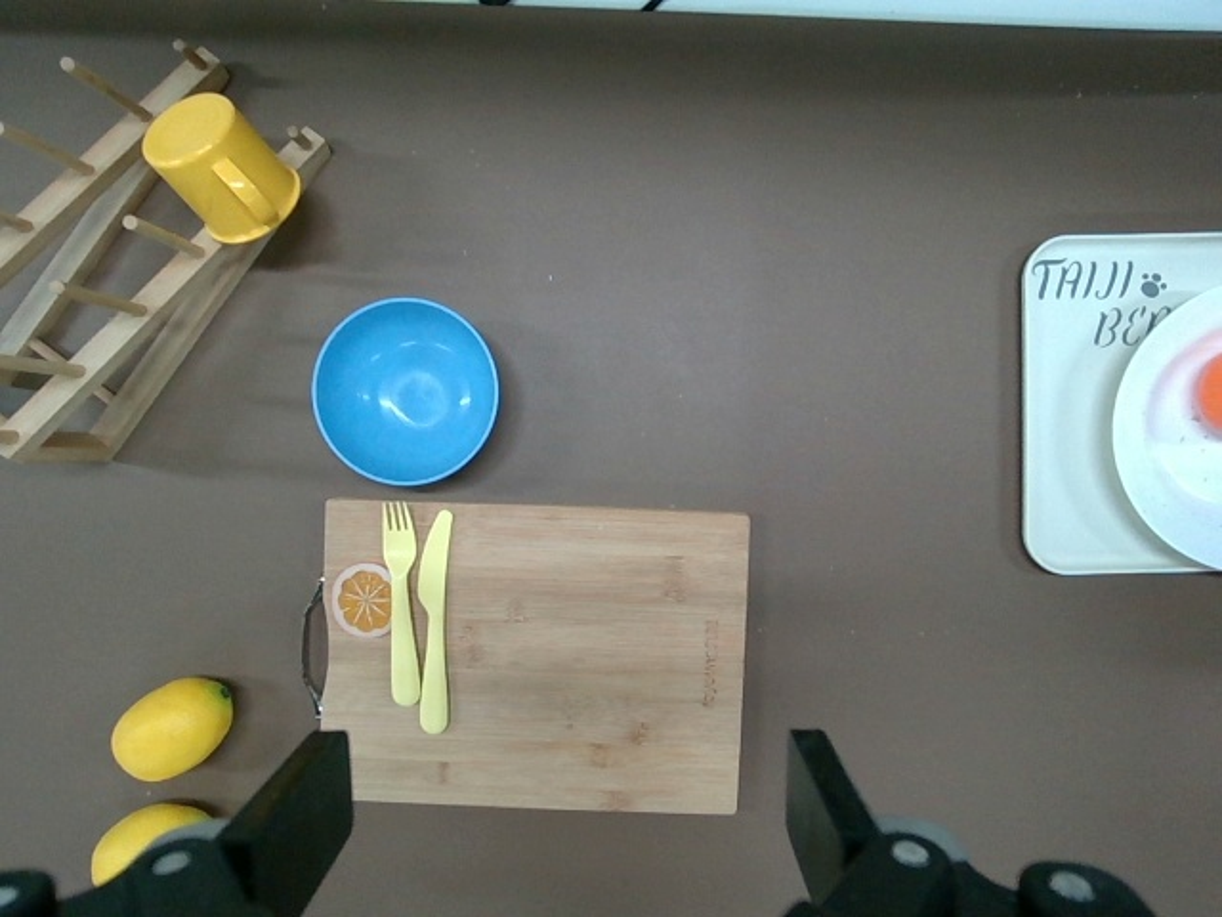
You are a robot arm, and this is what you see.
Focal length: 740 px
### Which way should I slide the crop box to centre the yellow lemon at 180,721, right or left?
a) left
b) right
a) left

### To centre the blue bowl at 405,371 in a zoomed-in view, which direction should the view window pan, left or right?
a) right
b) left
b) left

